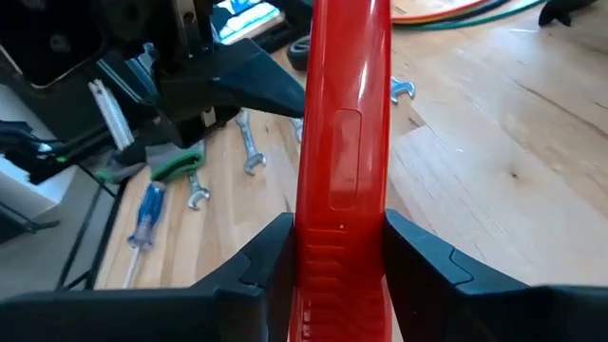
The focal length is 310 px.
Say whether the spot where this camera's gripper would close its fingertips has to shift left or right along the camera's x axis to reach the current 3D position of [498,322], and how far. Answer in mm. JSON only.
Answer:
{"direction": "right", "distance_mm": 19}

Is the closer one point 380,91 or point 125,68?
point 380,91

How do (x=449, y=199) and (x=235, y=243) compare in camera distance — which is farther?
(x=235, y=243)

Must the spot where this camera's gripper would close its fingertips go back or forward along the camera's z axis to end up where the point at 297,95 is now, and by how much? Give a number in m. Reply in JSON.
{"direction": "forward", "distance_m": 0.036}

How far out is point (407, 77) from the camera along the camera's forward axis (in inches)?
14.01

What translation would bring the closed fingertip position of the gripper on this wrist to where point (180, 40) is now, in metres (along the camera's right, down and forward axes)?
(-0.076, -0.086, 0.048)

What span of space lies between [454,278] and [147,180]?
47.5 cm

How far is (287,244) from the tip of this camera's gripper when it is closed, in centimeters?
3.2

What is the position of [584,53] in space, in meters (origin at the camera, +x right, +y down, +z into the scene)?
(0.247, -0.106, 0.273)

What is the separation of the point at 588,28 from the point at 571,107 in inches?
4.36

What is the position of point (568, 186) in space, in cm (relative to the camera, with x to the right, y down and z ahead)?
(17.8, 1.0, 20.9)

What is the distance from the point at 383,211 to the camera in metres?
0.09

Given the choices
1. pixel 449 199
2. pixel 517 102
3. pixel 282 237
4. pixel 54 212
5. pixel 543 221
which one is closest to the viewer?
pixel 282 237

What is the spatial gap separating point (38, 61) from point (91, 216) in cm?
239.2

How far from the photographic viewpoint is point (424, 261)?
0.07 metres

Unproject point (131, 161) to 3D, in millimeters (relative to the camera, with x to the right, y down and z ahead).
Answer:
(-283, -16, 485)

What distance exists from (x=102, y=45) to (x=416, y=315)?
0.18 m

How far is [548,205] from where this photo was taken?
0.21 meters

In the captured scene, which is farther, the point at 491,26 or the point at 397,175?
the point at 491,26

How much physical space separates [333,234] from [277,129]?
316 millimetres

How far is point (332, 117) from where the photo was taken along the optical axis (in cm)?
9.4

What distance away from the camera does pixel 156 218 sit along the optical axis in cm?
37.7

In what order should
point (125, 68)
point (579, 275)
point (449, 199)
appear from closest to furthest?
1. point (579, 275)
2. point (449, 199)
3. point (125, 68)

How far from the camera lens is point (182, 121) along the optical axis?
18.7 centimetres

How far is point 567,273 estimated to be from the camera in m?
0.18

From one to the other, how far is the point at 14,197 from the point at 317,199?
2.97 metres

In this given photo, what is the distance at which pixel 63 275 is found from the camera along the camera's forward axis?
1761 mm
